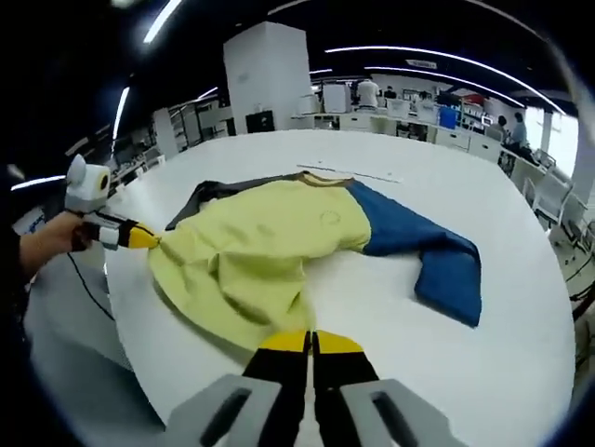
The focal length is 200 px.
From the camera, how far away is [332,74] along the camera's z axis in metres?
4.401

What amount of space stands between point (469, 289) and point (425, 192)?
262 millimetres

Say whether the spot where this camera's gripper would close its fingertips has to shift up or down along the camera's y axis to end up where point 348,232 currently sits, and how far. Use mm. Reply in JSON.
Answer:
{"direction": "up", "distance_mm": 65}

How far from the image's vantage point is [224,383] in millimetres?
52

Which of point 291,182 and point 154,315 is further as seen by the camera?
point 291,182

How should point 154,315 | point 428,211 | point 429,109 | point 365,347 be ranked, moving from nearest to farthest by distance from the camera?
point 365,347 → point 154,315 → point 428,211 → point 429,109

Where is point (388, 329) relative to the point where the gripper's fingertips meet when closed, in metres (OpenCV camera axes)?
(0.067, 0.032, 0.037)

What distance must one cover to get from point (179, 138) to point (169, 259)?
21.853 ft

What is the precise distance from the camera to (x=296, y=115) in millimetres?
2392

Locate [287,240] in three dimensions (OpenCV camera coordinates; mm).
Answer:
(-27, 2, 269)

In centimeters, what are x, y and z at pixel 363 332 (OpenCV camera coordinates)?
(5.3, 8.9, 16.7)

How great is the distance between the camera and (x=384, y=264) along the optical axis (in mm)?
230

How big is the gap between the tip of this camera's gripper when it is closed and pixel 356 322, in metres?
0.066

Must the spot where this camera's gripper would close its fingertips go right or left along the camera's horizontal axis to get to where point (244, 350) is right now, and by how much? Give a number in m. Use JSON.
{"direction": "left", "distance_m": 0.072}

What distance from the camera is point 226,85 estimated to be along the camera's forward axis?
7.795 feet

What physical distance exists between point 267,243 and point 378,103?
4785mm

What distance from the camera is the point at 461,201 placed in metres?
0.325

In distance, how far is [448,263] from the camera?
187 mm

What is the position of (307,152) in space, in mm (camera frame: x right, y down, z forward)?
(0, -309, 648)

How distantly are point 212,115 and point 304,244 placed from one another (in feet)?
22.163

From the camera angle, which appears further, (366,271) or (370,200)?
(370,200)

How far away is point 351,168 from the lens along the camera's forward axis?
1.594 ft

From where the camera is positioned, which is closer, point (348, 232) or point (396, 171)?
point (348, 232)

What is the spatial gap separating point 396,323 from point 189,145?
673.7 centimetres

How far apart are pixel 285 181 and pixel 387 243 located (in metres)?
0.278

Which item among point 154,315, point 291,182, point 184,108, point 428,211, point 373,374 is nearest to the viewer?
point 373,374

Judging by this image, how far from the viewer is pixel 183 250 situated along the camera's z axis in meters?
0.228
